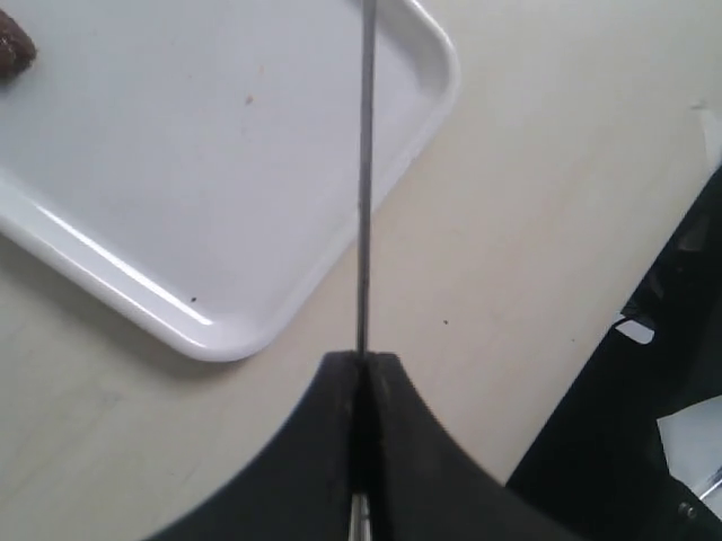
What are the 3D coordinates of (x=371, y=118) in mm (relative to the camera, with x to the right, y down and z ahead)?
(6, -61, 270)

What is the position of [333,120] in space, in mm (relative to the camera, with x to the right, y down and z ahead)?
(-12, -59, 263)

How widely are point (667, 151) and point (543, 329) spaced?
0.136 metres

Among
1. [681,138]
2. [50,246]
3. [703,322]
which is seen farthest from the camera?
[703,322]

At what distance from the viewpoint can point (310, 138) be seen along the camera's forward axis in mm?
259

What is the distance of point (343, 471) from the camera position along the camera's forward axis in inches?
2.89

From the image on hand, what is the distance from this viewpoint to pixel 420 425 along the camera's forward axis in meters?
0.086

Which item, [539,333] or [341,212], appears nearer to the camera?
[341,212]

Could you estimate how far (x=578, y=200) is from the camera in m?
0.317

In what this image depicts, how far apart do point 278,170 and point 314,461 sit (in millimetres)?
193

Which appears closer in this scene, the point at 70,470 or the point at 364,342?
the point at 70,470

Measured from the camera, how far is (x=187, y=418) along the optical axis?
9.58 inches

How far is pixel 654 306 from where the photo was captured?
1.553ft

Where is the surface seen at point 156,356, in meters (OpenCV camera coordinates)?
(-0.086, 0.048, 0.238)

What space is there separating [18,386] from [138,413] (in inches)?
1.82

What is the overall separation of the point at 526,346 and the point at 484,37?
0.167m

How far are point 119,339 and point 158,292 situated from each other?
25 mm

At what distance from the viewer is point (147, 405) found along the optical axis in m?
0.237

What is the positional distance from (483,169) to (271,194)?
0.115m

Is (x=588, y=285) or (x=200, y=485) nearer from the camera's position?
(x=200, y=485)

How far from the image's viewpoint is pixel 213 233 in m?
0.244

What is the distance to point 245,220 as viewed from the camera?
0.818ft

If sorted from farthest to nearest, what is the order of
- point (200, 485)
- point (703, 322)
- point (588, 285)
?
point (703, 322), point (588, 285), point (200, 485)
